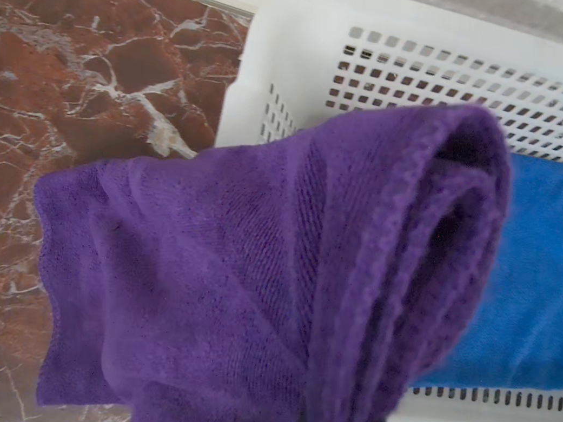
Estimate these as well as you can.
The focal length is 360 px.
What's the depth to the surface at x=515, y=377?
1. 25.2 cm 2. 9.8 cm 3. 15.8 cm 4. 40.3 cm
-> 1. 25.2 cm
What distance separates the surface at x=427, y=76 from the camera?
1. 8.9 cm 2. 20.6 cm 3. 13.5 cm 4. 31.2 cm
-> 2. 20.6 cm
So how far is the surface at x=15, y=168 from the surface at x=562, y=350?
1. 125.9 cm 2. 23.2 cm 3. 71.6 cm 4. 40.8 cm
-> 4. 40.8 cm
From where this photo was taken, how far away is the surface at x=37, y=171?
1. 27.5 cm 2. 120.5 cm 3. 57.6 cm
-> 1. 27.5 cm
What depth does the camera see the surface at x=32, y=293 at?
1. 27.2 cm 2. 13.2 cm 3. 6.4 cm
-> 1. 27.2 cm
How far are the surface at x=515, y=377 and the surface at x=32, y=293 from each other?
1. 15.9 cm 2. 71.6 cm 3. 151.8 cm 4. 33.8 cm
-> 4. 33.8 cm
the camera and the surface at x=218, y=86 less than 50 cm apart?
1. Yes 2. No
-> 1. Yes
